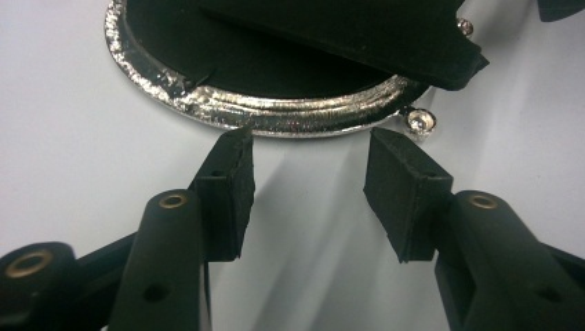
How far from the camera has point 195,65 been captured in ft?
0.424

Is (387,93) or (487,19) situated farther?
(487,19)

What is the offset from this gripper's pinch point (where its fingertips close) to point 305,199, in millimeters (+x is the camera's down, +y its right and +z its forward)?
(17, 0, 2)

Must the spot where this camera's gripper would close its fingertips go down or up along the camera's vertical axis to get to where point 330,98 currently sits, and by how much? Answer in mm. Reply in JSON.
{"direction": "up", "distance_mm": 21}

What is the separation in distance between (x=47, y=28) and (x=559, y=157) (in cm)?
25.4

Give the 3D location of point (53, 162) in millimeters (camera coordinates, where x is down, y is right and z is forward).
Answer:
(-2, -101, 125)

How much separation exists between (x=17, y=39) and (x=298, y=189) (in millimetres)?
181

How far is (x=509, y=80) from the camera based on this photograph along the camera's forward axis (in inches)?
4.99

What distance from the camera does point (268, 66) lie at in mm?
126

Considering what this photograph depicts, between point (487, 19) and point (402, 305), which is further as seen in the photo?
point (487, 19)

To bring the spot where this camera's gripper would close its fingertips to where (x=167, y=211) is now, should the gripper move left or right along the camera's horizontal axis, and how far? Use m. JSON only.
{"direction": "left", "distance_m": 0.033}

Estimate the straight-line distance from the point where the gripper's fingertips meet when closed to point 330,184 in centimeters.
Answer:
1.5

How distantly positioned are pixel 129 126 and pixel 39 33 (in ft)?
0.312

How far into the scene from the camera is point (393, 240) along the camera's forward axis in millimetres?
84

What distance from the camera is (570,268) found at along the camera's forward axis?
0.200ft

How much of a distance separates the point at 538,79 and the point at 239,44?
130 millimetres

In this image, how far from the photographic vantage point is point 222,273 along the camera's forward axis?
0.327 feet

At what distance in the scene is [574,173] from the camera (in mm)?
106

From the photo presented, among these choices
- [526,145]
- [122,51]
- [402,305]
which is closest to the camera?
[402,305]

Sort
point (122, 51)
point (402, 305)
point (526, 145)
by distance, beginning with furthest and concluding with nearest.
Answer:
1. point (122, 51)
2. point (526, 145)
3. point (402, 305)

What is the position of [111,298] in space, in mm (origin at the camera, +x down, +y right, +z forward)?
(27, -37, 61)

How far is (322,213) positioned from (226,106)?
0.188ft

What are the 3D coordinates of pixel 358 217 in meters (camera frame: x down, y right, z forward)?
(0.018, 0.023, 0.105)

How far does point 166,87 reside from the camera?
5.08 inches

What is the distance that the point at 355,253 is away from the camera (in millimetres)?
99

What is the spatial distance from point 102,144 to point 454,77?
0.139m

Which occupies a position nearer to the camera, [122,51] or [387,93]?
[387,93]
